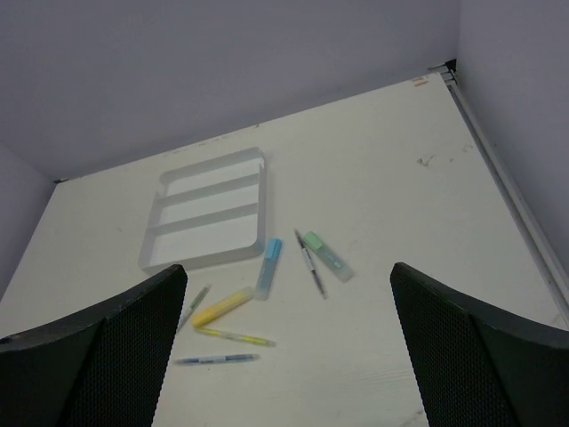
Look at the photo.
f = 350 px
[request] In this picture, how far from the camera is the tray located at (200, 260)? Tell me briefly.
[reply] Maybe 67.4 centimetres.
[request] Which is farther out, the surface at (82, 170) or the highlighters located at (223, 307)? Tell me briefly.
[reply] The surface at (82, 170), by depth.
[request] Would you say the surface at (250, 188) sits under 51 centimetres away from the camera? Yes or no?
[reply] No
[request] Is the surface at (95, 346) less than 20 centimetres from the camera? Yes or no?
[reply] Yes
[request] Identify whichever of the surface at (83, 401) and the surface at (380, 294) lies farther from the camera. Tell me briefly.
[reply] I think the surface at (380, 294).
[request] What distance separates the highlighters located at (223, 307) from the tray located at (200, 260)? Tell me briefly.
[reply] About 11.2 centimetres, straight-line.
